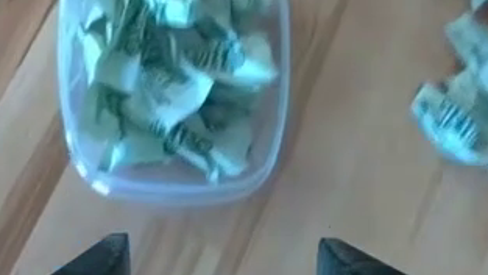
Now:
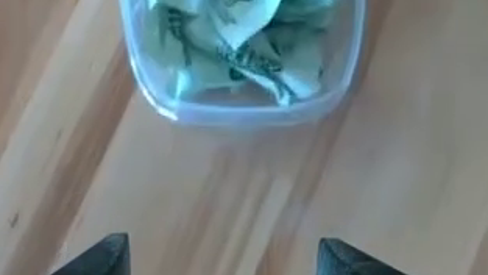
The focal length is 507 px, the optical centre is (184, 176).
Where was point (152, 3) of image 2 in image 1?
[90, 80]
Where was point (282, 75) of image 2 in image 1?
[213, 153]
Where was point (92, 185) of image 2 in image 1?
[24, 250]
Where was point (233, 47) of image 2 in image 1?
[166, 126]
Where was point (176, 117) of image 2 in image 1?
[108, 192]
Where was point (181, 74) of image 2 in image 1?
[116, 147]
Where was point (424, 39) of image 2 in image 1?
[345, 121]
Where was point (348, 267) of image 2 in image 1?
on the gripper
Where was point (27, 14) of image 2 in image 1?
out of view
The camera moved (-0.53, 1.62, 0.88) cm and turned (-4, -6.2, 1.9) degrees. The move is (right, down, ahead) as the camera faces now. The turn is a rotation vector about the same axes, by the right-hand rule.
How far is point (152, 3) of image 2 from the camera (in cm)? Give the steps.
Same point in image 1: (90, 80)
Lens distortion: small
With the camera's turn undone = (90, 80) rotated by (4, 6.2, -1.9) degrees = (141, 47)
Parallax in y = 47 - 3 = 44 px
Pixels from centre = 47 - 176 = -129 px
Depth = (focal length · move down - pixels from centre · move ahead) / parallax = (507 · 1.62 - (-129) · 0.88) / 44 = (821.34 - (-113.52)) / 44 = 934.86 / 44 = 21.2 cm
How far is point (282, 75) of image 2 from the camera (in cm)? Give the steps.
Same point in image 1: (213, 153)
Lens distortion: small
With the camera's turn undone = (213, 153) rotated by (4, 6.2, -1.9) degrees = (268, 115)
Parallax in y = 115 - 75 = 40 px
Pixels from centre = 115 - 176 = -61 px
Depth = (focal length · move down - pixels from centre · move ahead) / parallax = (507 · 1.62 - (-61) · 0.88) / 40 = (821.34 - (-53.68)) / 40 = 875.02 / 40 = 21.9 cm
